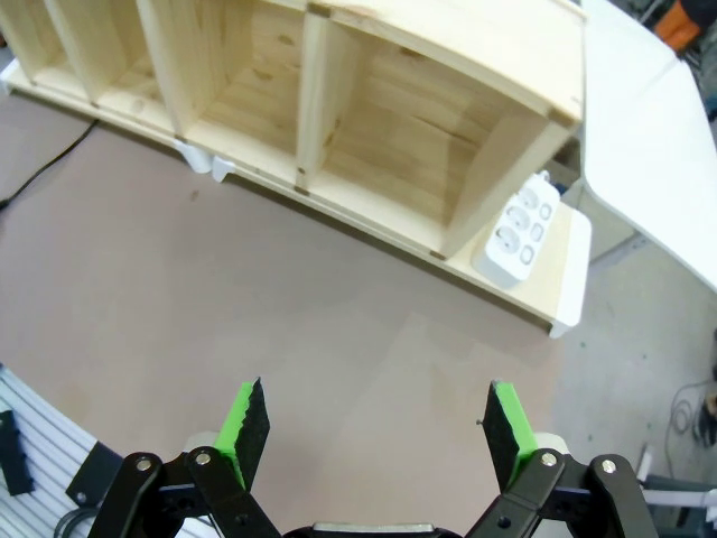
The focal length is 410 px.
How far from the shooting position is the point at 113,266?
0.486 metres

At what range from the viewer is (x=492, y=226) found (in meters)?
0.528

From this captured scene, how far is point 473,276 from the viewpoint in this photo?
1.702 feet

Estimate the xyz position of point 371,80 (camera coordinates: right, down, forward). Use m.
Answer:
(0.016, -0.275, 0.515)

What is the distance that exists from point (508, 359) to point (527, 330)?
0.057m

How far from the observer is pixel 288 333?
0.504m

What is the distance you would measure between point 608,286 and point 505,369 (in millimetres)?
1548

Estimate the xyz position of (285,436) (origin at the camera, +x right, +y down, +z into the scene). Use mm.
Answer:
(-91, 191, 462)

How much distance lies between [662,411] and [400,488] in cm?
189.1

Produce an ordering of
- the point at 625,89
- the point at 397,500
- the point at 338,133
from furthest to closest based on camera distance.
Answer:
1. the point at 625,89
2. the point at 338,133
3. the point at 397,500

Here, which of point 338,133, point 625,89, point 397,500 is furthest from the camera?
point 625,89

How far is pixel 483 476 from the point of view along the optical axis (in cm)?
48.4

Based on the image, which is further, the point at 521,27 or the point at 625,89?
the point at 625,89

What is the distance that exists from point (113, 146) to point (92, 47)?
0.172 meters

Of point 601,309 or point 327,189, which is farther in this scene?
point 601,309

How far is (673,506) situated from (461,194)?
1.827 m

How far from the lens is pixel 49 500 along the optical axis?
1.532 ft

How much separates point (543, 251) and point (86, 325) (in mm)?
650

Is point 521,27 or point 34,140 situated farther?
point 34,140

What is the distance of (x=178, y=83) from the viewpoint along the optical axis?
1.358 feet

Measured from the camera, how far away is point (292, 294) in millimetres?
522

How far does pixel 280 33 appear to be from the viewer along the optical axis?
0.496 m

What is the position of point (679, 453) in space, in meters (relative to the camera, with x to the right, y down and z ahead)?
(1.689, 0.921, 1.510)
